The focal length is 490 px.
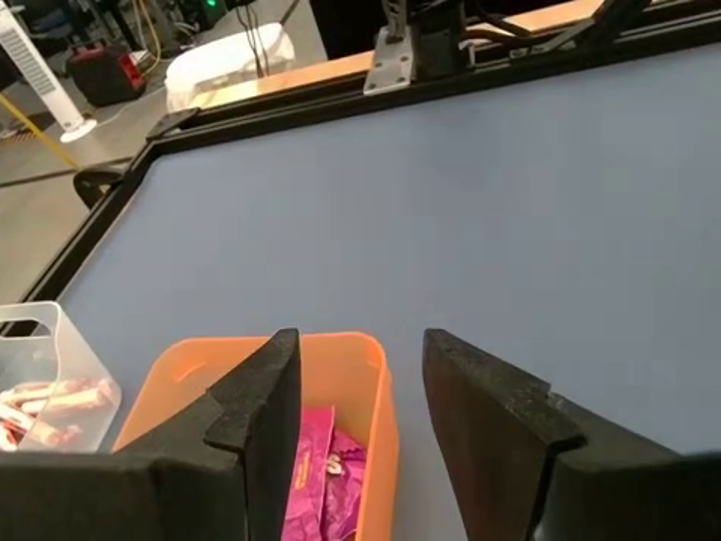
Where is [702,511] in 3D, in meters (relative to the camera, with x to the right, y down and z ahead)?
(0.027, 0.019, 0.041)

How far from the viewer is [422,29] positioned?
1.614ft

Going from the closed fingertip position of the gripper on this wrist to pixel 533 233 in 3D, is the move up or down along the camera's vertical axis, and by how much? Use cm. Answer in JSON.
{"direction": "up", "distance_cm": 4.5}

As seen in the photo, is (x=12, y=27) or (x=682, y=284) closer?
(x=682, y=284)

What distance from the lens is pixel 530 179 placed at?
0.385 meters

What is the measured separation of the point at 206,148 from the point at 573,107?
0.409 metres

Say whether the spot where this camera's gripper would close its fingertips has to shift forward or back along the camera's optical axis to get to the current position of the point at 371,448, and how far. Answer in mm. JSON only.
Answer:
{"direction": "forward", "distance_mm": 78}

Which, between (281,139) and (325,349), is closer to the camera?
(325,349)

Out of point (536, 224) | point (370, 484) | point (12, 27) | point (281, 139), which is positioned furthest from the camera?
point (12, 27)

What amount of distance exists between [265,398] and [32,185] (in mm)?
3857

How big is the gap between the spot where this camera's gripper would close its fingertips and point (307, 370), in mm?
148

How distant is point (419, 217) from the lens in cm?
38.9

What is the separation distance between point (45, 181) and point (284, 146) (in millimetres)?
3362

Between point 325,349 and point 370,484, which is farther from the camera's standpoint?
point 325,349

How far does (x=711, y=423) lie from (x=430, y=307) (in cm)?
15.0

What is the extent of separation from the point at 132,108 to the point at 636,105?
4002 mm

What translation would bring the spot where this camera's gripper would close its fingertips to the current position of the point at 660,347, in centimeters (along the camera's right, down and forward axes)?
(15.2, 1.9, 15.0)

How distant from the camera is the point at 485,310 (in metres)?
0.306

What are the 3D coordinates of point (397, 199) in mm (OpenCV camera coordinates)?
(30, -60, 413)

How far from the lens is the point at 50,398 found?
10.64 inches

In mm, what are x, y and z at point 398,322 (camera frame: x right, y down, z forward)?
(24, 33, 318)

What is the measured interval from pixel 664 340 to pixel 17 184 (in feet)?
13.234

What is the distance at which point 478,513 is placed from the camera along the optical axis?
0.083 meters

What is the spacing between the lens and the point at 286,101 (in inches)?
23.47

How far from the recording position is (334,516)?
0.234m

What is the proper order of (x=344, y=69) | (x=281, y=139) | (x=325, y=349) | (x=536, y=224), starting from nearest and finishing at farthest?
(x=325, y=349)
(x=536, y=224)
(x=281, y=139)
(x=344, y=69)

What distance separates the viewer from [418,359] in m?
0.293
